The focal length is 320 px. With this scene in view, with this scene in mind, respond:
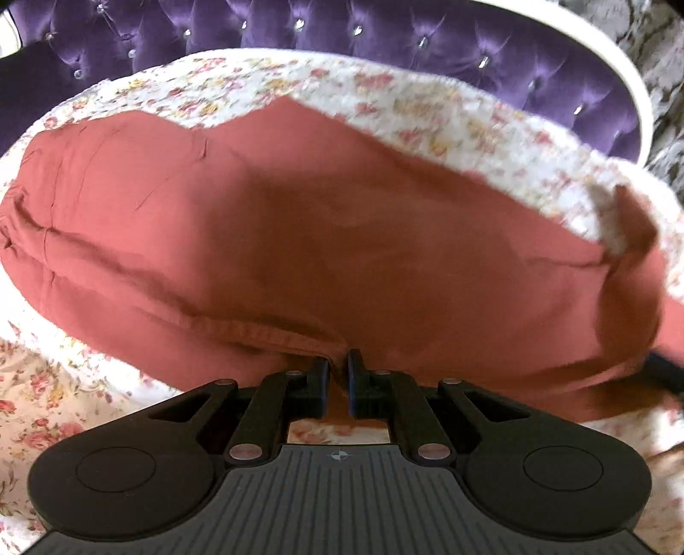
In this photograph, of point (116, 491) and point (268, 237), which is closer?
point (116, 491)

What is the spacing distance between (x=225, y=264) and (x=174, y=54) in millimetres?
480

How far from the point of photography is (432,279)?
0.192m

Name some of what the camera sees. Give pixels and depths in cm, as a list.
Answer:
- flowered bed cover (427, 106): 32.7 cm
- pants (299, 238): 19.3 cm
- purple headboard (384, 38): 36.8 cm

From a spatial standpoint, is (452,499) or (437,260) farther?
(437,260)

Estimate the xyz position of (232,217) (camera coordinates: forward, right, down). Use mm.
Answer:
(190, -67, -43)

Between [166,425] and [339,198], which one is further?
[339,198]

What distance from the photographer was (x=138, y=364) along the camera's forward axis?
0.516 ft

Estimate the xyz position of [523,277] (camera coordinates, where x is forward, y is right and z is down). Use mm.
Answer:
(202, 131, -6)

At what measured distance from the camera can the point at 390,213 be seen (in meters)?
0.209

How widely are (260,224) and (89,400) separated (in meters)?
0.168

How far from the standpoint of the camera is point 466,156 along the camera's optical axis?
0.282 meters

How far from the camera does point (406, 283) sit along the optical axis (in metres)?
0.189

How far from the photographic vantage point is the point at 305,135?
23.4 centimetres

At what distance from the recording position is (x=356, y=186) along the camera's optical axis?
217 millimetres

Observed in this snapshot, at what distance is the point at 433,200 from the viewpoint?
0.223m

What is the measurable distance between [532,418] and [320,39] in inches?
20.88

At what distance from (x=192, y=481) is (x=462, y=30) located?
534 mm
